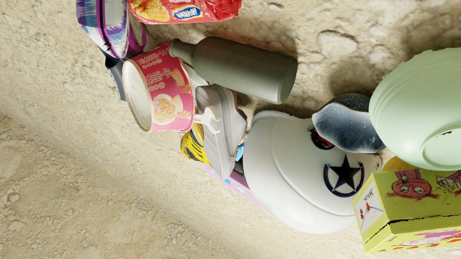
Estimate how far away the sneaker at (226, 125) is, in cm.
65.5
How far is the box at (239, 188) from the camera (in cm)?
93.3
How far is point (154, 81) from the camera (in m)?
0.588
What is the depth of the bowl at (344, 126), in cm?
48.1
